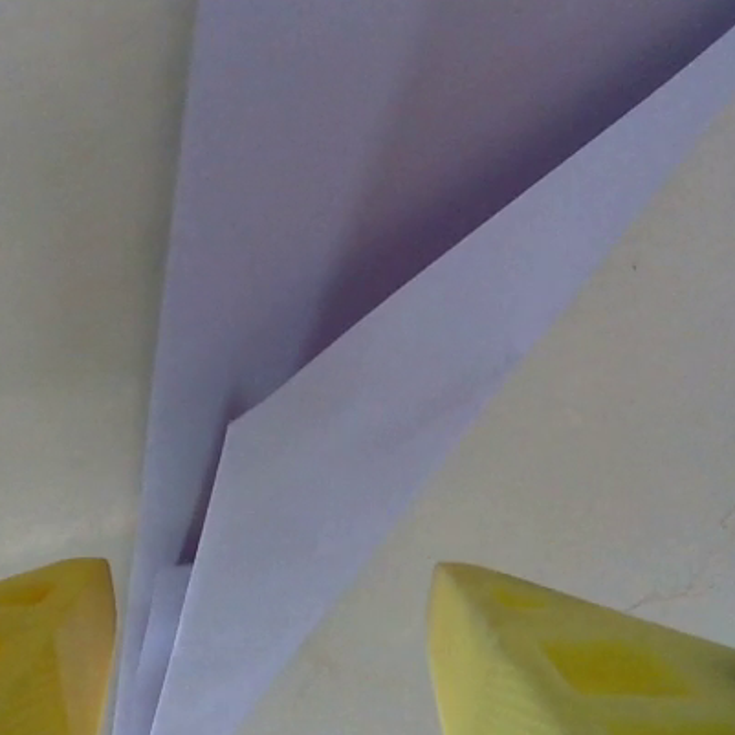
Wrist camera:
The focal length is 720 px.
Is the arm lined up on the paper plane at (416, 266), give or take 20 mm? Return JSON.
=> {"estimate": false}
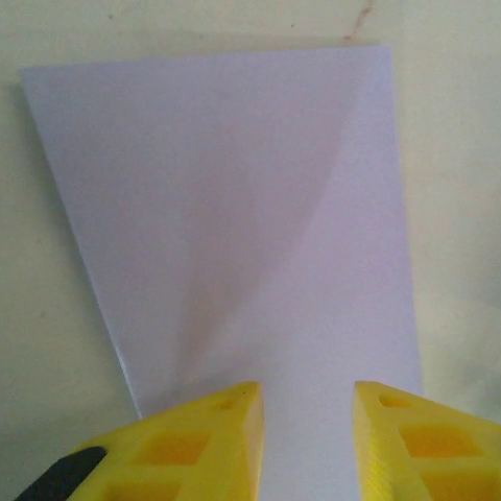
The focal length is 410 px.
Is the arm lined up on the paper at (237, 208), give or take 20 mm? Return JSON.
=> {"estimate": false}
